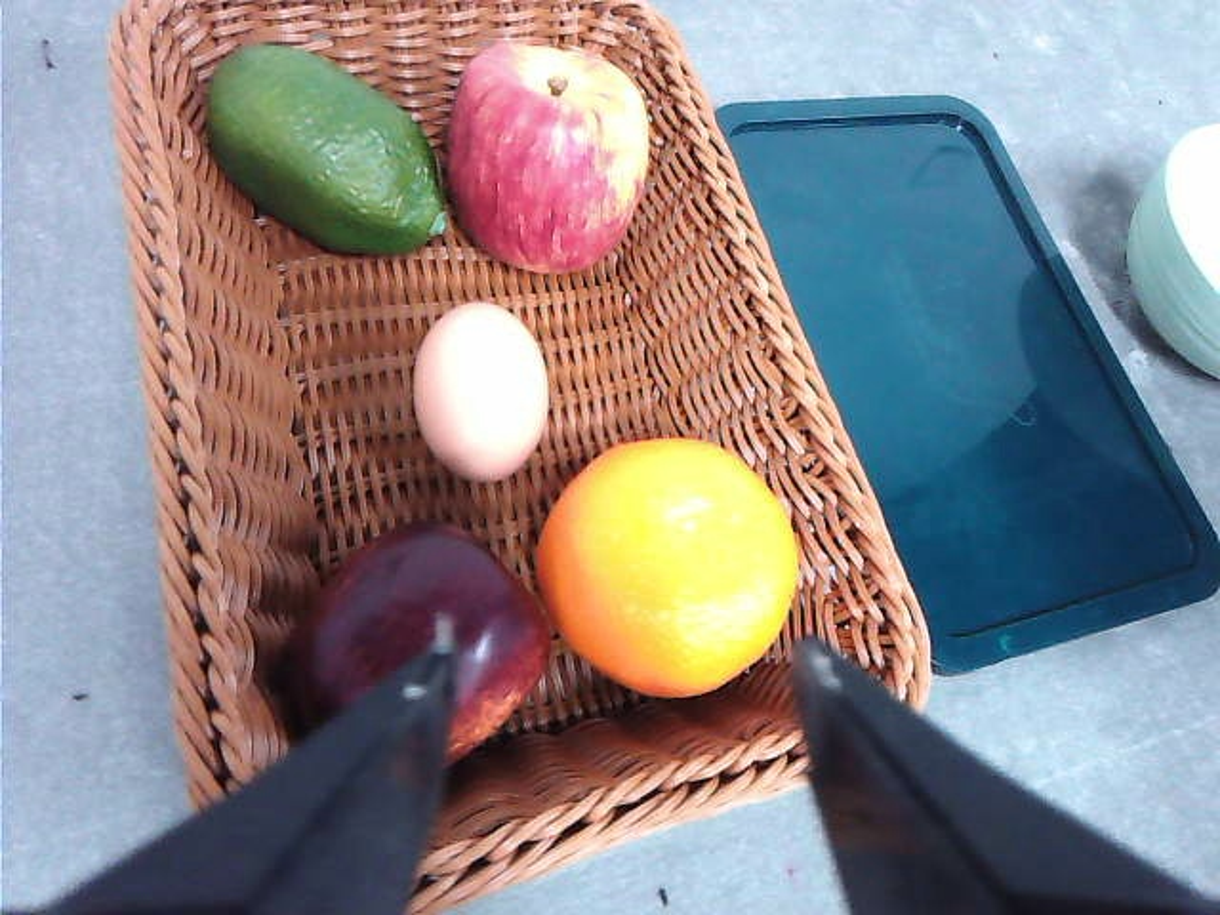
(1) is the egg over 30 mm wide
Answer yes or no.
Solution: yes
(2) What does the green fruit measure across? (Unit: mm) Number only.
Solution: 54
(3) How wide does the hand have to open to take the apple located at x=548, y=122? (Unit: mm) Number only.
Solution: 67
(4) Compute the real length of the egg. (Unit: mm) Number only.
Solution: 59
